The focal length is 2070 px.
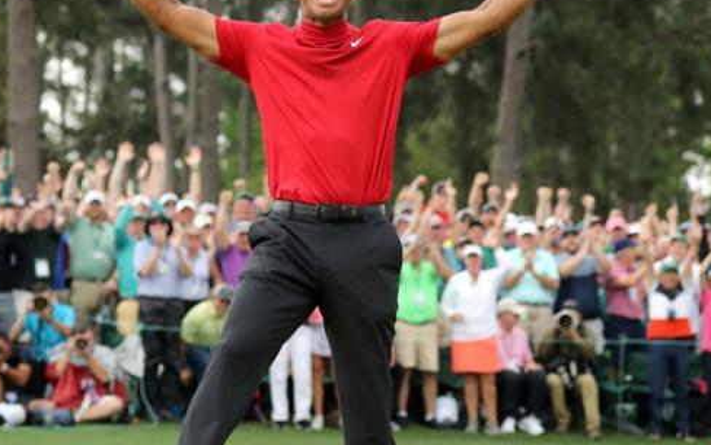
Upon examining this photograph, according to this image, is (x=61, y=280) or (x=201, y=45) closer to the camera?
(x=201, y=45)

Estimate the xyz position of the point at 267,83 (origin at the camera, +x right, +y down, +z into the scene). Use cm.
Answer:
(-31, -48, 722)

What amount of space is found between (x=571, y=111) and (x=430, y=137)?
9881mm

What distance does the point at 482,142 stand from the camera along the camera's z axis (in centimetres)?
4973

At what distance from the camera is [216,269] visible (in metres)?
21.3

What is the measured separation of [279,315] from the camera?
23.3ft

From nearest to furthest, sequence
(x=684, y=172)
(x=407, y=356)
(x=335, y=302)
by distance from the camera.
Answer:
(x=335, y=302), (x=407, y=356), (x=684, y=172)

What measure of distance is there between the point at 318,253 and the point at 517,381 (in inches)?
574

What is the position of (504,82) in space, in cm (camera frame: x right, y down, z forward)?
(306, -286, 4235)

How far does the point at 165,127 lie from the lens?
54696 millimetres

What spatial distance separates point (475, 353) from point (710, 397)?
2657 millimetres

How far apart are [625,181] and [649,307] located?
31.0 meters

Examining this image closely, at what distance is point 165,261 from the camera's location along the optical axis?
20794 millimetres

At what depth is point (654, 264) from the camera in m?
22.3

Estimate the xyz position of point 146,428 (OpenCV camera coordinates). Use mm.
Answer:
(-1991, 1955, 19762)

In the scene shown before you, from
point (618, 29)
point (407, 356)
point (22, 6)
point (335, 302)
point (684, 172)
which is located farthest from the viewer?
point (684, 172)

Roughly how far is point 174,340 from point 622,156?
32.8 meters

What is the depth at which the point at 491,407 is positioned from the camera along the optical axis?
21073mm

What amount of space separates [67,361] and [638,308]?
6054 millimetres

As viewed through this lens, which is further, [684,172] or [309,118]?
[684,172]

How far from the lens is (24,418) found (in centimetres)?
1973

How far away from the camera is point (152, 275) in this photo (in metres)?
20.7

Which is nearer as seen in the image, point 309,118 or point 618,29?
point 309,118
